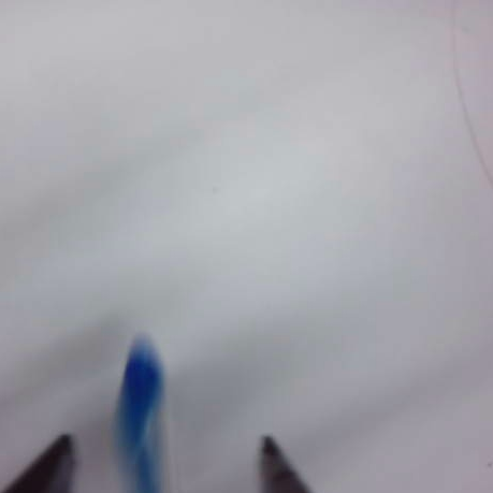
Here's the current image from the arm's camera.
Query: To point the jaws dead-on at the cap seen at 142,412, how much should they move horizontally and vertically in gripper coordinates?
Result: 1.3 cm left, 3.6 cm down.
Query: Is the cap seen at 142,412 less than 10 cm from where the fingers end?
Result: Yep.
